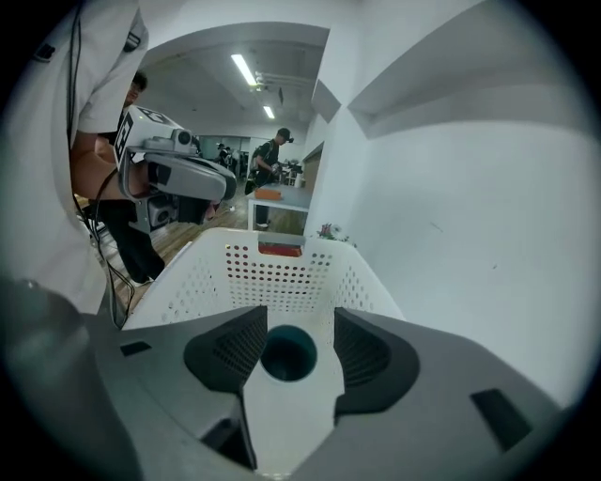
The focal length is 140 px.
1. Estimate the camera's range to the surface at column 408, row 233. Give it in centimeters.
38 cm
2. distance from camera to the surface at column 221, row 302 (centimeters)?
26 cm
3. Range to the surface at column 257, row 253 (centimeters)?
25 cm
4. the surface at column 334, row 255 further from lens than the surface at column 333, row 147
no
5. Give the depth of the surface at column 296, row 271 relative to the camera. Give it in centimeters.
27 cm
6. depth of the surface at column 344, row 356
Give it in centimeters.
8 cm
